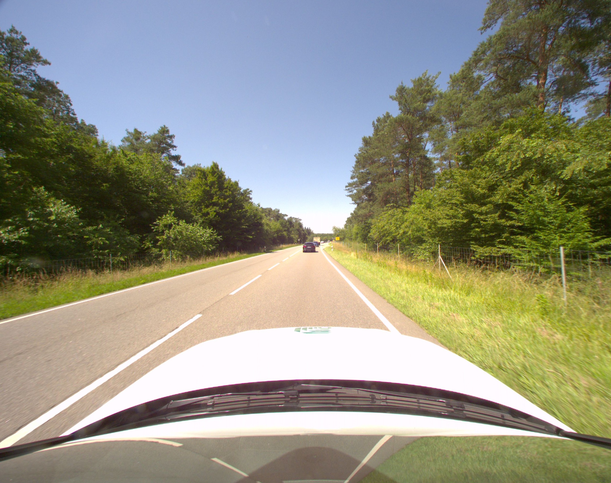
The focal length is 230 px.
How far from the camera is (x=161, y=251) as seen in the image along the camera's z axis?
1905cm

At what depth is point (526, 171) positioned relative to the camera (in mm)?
11000

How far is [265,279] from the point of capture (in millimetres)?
9445

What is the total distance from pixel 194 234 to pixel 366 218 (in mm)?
23692

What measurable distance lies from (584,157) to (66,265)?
974 inches

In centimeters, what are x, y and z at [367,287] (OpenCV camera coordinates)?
(186, 153, 741)

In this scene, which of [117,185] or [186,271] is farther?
[117,185]

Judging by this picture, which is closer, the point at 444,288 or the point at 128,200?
the point at 444,288

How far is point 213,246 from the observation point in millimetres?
25514

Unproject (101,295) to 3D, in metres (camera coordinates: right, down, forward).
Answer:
(-6.61, 1.72, 7.24)

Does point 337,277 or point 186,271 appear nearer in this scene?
point 337,277

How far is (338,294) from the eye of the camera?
6545mm

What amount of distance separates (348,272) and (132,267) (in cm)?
1150

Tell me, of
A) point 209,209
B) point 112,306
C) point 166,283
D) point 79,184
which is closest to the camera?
point 112,306

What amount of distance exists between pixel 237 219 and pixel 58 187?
19339mm

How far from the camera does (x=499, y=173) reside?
41.2ft

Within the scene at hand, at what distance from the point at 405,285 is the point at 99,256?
52.8 ft

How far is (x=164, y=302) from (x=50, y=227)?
33.6 ft

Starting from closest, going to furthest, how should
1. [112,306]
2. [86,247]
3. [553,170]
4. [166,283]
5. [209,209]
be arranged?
[112,306], [166,283], [553,170], [86,247], [209,209]

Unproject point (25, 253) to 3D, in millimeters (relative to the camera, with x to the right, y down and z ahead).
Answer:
(-12997, 622, 10459)

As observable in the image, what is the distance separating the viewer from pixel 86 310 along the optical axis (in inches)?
212

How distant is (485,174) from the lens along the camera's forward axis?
12.6 meters

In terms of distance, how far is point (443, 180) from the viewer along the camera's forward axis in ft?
48.2
